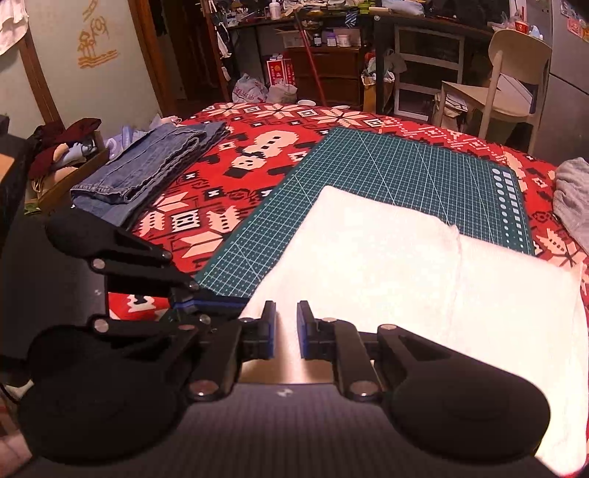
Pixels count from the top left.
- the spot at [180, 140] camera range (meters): 0.38
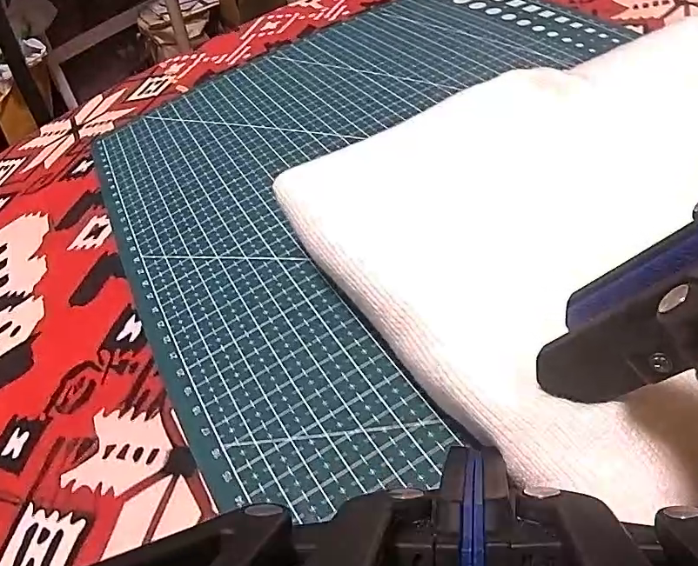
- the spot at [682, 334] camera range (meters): 0.10
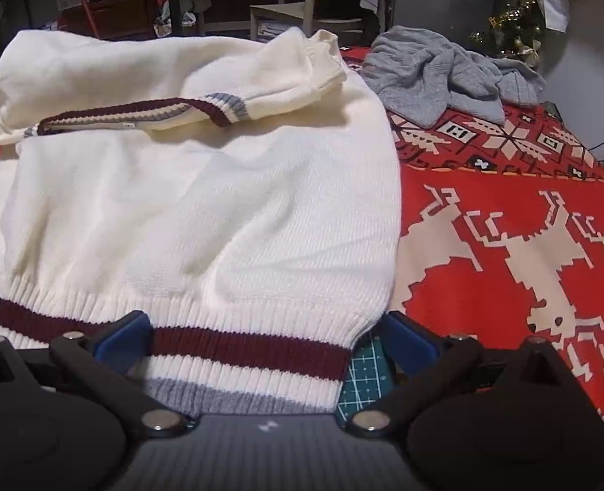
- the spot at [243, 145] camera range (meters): 0.25
